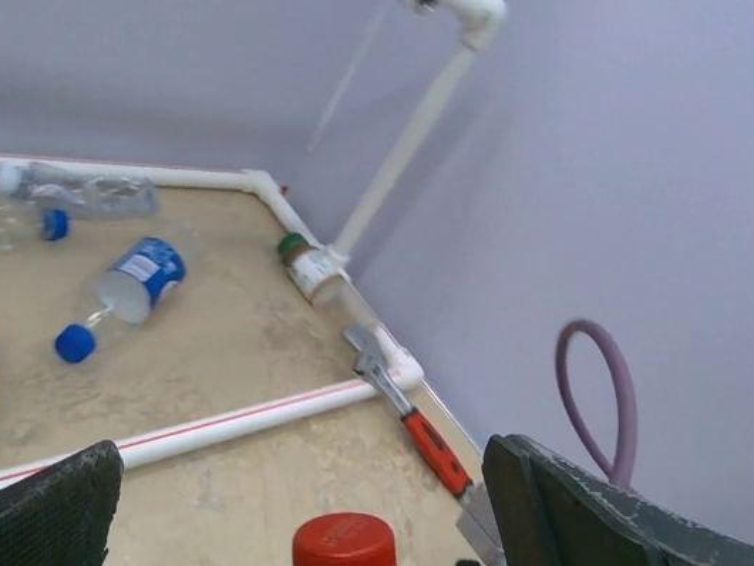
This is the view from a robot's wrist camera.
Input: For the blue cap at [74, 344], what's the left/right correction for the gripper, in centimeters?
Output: 22.2 cm to the left, roughly.
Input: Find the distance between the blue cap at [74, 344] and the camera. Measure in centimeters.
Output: Approximately 51.8 cm.
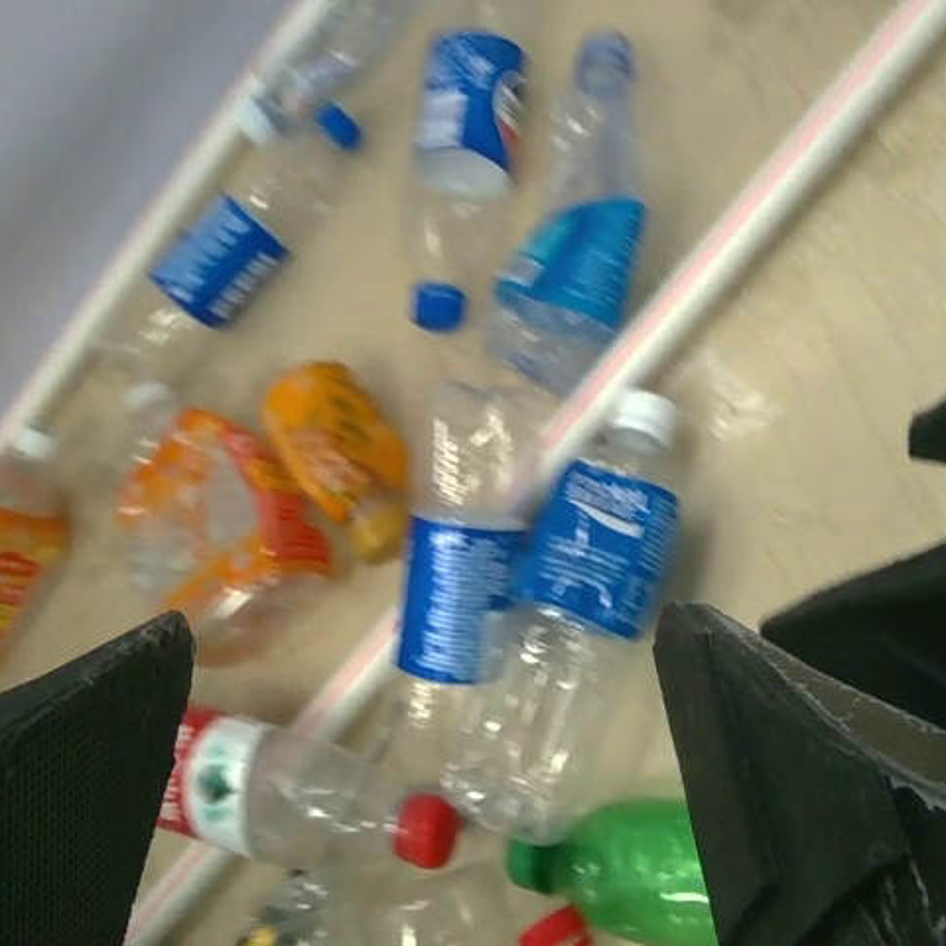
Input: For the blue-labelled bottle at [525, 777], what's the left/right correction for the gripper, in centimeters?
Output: 2.7 cm to the right, roughly.
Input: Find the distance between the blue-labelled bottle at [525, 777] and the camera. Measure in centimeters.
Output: Approximately 38.2 cm.
